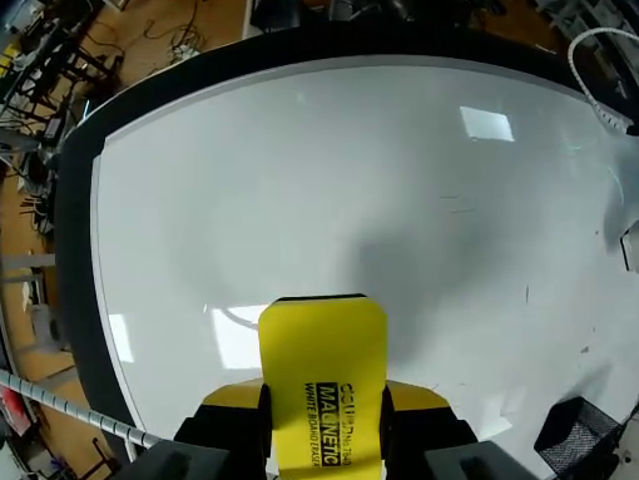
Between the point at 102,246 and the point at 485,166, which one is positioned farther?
the point at 102,246

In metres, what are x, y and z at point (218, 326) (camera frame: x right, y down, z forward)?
(-0.088, 0.073, 0.208)

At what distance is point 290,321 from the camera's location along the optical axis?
91mm

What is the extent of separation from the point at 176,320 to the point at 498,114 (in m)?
0.366

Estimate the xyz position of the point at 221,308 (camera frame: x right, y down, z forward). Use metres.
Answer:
(-0.084, 0.057, 0.208)

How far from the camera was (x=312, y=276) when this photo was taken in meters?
0.203

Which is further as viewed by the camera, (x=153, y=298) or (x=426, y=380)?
(x=153, y=298)

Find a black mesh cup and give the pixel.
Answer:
(579, 444)

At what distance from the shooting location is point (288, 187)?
20.8cm

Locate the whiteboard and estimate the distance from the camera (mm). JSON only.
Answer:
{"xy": [332, 163], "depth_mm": 206}

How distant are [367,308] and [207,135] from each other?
0.708 feet

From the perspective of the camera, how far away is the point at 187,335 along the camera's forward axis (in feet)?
0.690

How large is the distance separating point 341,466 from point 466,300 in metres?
0.165

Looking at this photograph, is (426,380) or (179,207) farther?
(179,207)

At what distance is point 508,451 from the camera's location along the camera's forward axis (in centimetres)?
17.0

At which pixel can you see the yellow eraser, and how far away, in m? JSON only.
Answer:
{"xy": [322, 360], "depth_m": 0.088}

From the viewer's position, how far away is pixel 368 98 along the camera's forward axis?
207mm

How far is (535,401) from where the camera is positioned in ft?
0.567

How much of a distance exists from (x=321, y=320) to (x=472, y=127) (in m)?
0.220

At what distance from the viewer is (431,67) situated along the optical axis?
20.3 centimetres
